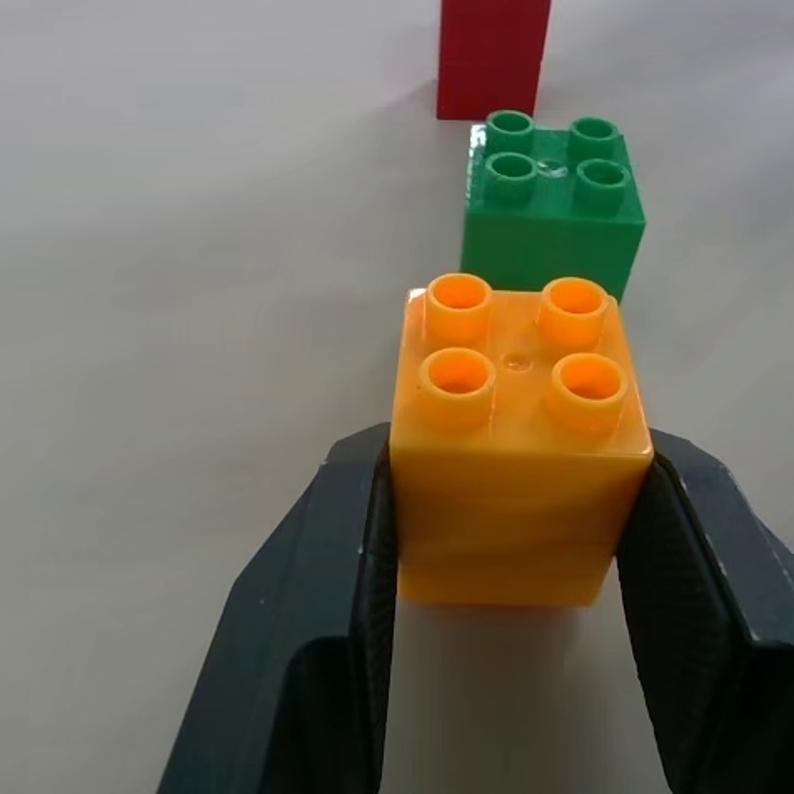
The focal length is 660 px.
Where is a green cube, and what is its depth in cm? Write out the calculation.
Pixel: (551, 195)
Edge pixels: (465, 196), (643, 211)
Size in the image = √((643 − 465)² + (211 − 196)²) = 179 px
Actual size ≈ 3.2 cm
Depth = focal length × actual size / size in the image = 660 × 3.2 / 179 = 11.8 cm
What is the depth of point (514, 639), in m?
0.094
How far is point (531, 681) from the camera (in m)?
0.090
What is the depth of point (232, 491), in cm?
11.8
